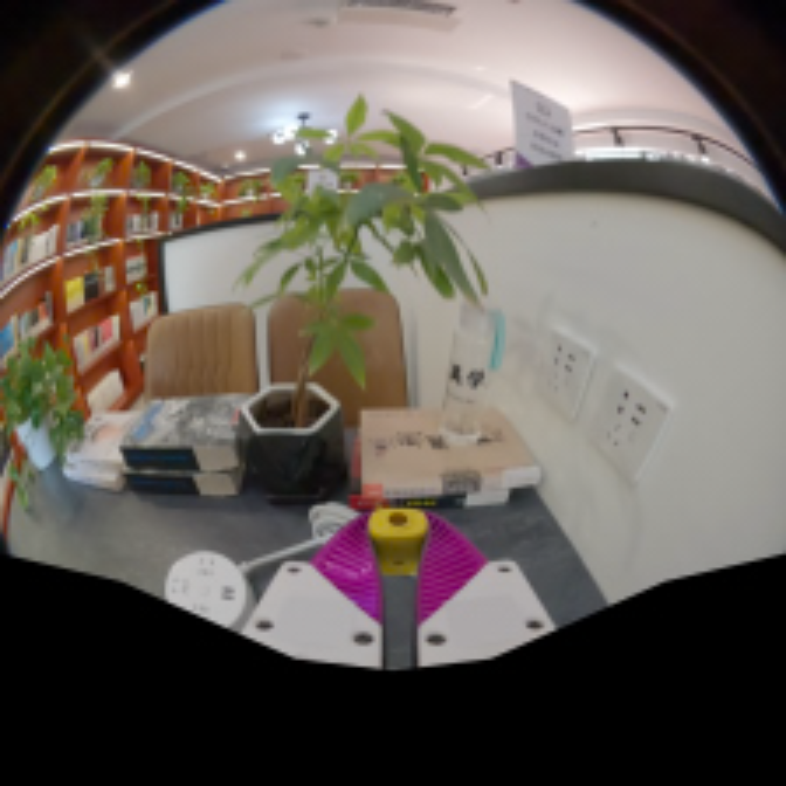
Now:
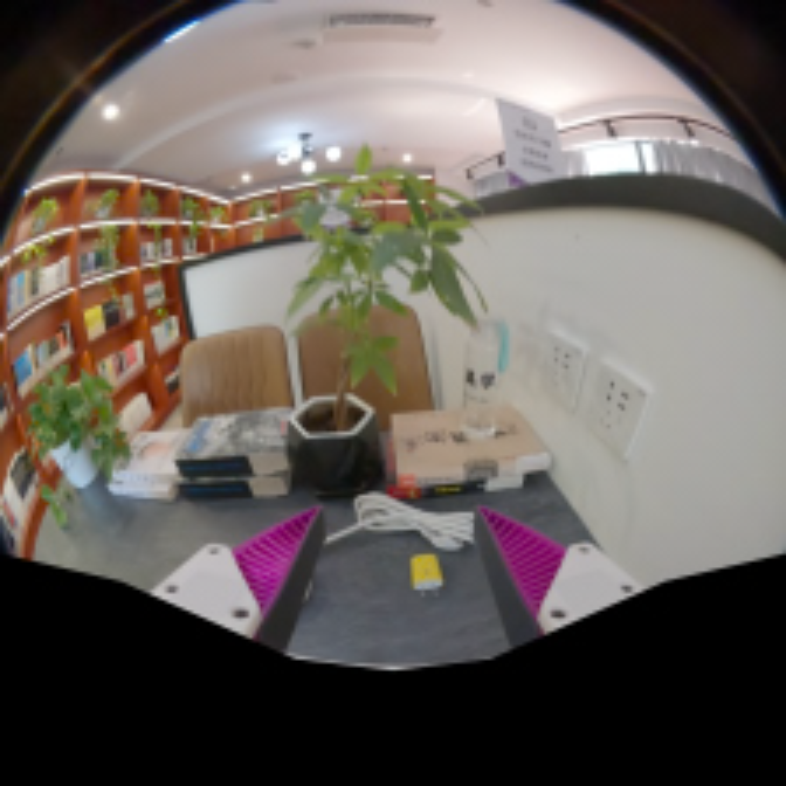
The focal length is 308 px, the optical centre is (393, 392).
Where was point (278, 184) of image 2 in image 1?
[272, 163]
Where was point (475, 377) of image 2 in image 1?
[461, 373]
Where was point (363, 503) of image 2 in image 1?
[319, 514]
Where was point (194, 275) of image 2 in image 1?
[172, 248]
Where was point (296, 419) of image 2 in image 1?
[249, 409]
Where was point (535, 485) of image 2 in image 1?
[522, 503]
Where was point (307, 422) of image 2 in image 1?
[261, 414]
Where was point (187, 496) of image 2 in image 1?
[134, 488]
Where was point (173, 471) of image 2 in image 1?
[119, 459]
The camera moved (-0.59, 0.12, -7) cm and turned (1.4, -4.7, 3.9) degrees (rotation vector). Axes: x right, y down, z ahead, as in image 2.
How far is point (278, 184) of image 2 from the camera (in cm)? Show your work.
Same point in image 1: (272, 163)
Lens distortion: too large to triangulate
Depth by eye: about 356.1 cm
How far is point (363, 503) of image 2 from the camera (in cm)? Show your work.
Same point in image 1: (319, 514)
Lens distortion: too large to triangulate
Depth by eye: about 39.6 cm
